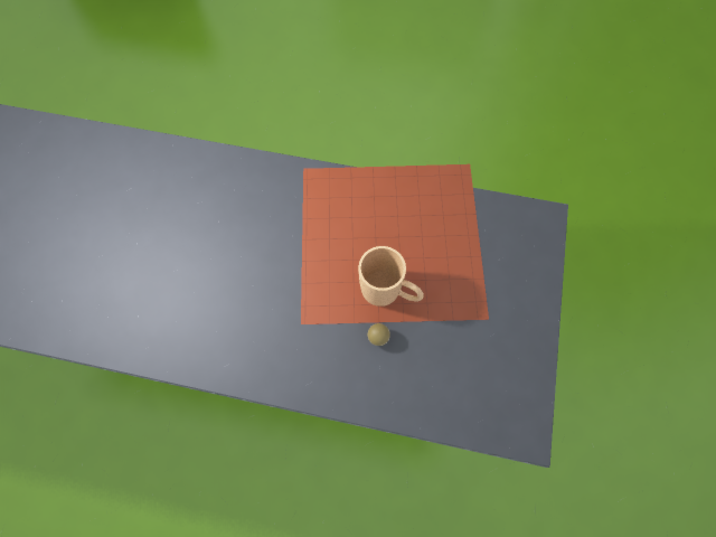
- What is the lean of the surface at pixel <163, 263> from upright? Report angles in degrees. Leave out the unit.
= 90
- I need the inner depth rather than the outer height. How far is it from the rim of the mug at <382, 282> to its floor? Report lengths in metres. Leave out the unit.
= 0.103
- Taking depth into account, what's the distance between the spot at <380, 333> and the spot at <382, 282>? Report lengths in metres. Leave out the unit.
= 0.112
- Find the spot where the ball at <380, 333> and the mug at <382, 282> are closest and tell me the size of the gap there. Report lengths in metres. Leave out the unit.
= 0.037
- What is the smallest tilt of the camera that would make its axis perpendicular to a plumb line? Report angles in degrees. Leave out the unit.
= 69
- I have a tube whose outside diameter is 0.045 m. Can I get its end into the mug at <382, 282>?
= yep
